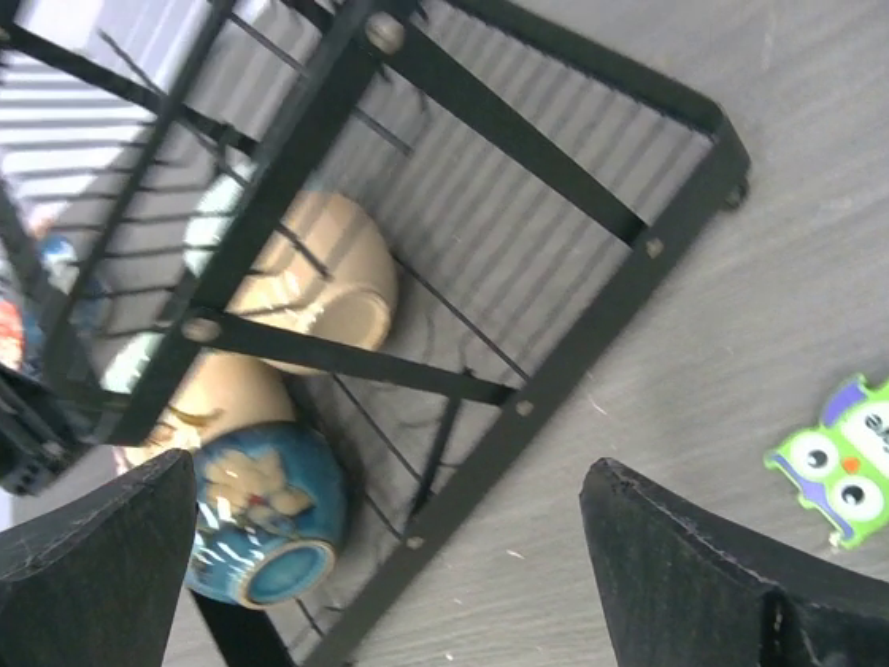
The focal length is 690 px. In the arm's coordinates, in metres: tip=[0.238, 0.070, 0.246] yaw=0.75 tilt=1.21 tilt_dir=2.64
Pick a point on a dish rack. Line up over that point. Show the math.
Dish rack: at (618, 162)
Where the gripper would land: (707, 508)
Error right in the image ≈ -0.027 m
Error up in the image ≈ 0.191 m
Image right, in the arm's axes = (cos(yaw), sin(yaw)) = (cos(0.75), sin(0.75)) = (0.732, 0.682)
Image up, in the arm's axes = (-sin(yaw), cos(yaw)) = (-0.682, 0.732)
Move = error right × image right + error up × image up = -0.027 × (0.732, 0.682) + 0.191 × (-0.682, 0.732) = (-0.150, 0.121) m
New position = tip + move = (0.238, 0.070) + (-0.150, 0.121) = (0.088, 0.191) m
Length of the move = √((-0.150)² + 0.121²) = 0.193 m
Lined up to begin with (within 0.02 m)? 0.193 ≥ 0.02, so no
